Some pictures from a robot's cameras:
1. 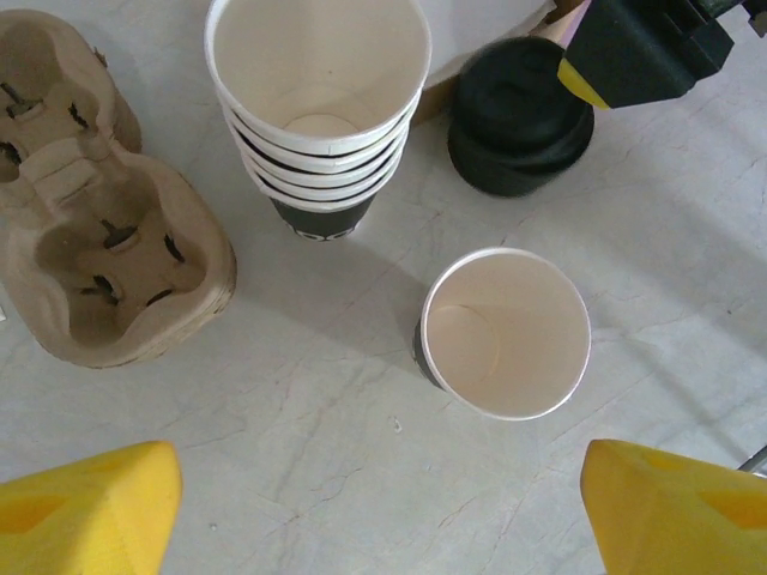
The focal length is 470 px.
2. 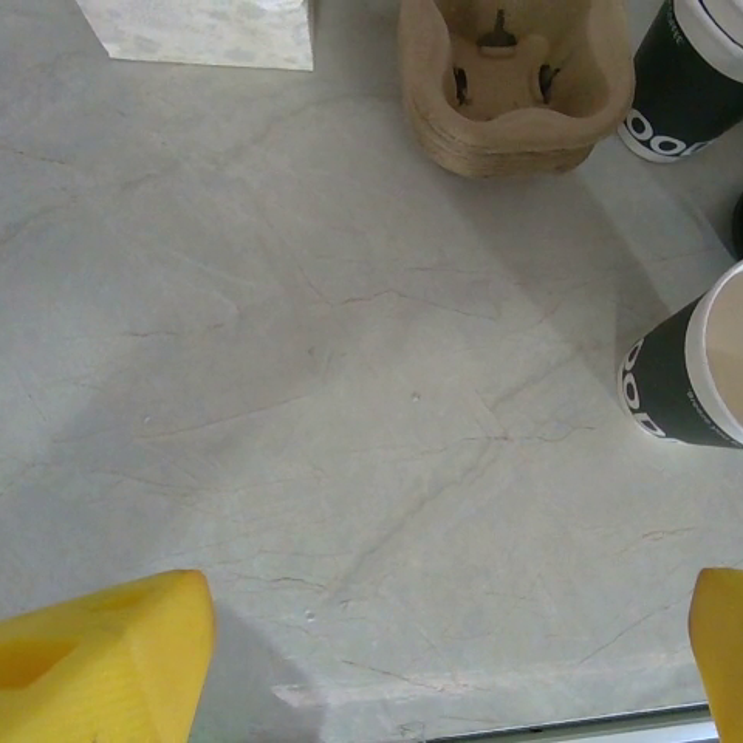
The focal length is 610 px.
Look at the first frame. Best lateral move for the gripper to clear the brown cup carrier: right.
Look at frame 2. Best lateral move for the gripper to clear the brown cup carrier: left.
